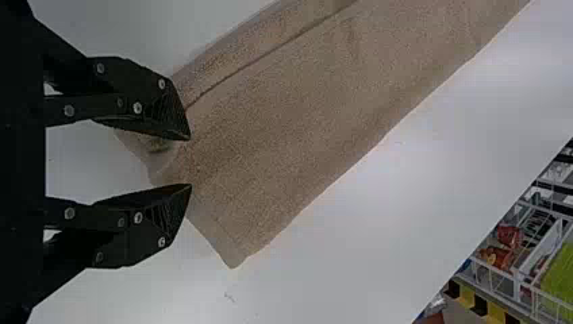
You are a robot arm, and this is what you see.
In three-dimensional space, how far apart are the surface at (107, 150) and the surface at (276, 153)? 13.7 centimetres
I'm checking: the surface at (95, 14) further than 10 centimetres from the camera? Yes
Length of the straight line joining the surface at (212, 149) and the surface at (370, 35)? 20.3 centimetres
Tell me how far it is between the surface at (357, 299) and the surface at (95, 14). 42.4 centimetres
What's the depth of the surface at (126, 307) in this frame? 24.4 centimetres
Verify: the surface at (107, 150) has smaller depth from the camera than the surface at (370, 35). Yes
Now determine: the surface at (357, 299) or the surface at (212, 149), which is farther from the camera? The surface at (357, 299)
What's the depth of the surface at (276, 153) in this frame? 27.9 centimetres
